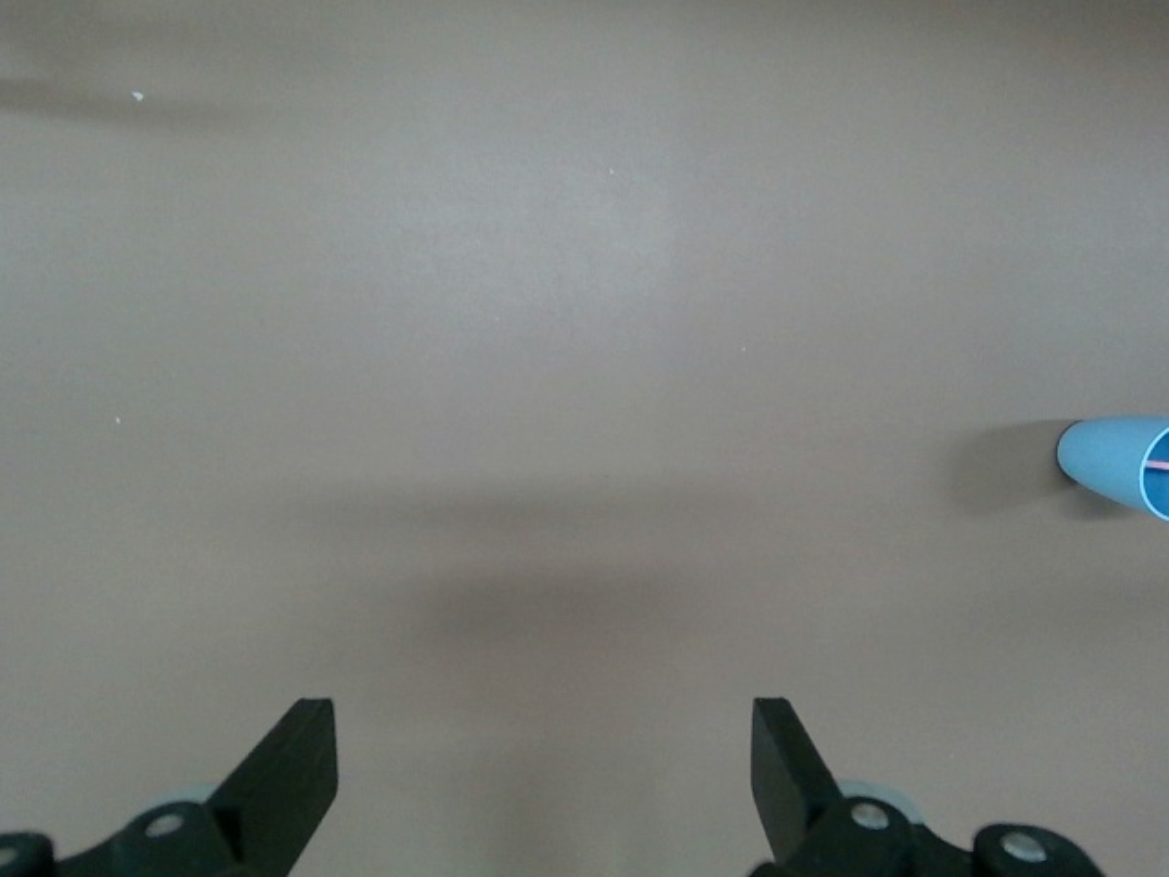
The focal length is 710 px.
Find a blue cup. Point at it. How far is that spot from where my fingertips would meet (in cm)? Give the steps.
Where the fingertips would meet: pixel (545, 714), depth: about 16.4 cm
Blue cup: pixel (1118, 455), depth: about 53.8 cm
Forward = object depth - fingertip depth = 53.8 - 16.4 = 37.4 cm
Right of the fingertips: about 41.6 cm
Down from the fingertips: about -5.5 cm
Straight-line distance = sqrt(forward^2 + right^2 + down^2) = sqrt(37.4^2 + 41.6^2 + (-5.5)^2) = 56.2 cm
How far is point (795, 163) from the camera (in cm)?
55.3
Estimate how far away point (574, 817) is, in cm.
65.1
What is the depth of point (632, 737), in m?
0.639
